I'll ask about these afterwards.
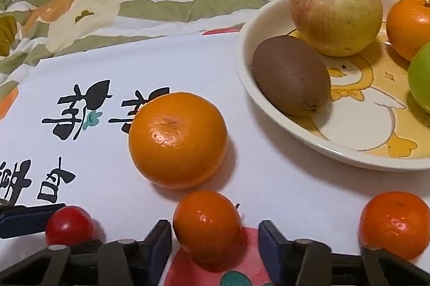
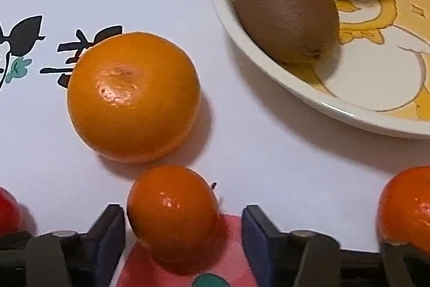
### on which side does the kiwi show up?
right

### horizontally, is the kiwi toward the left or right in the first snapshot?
right

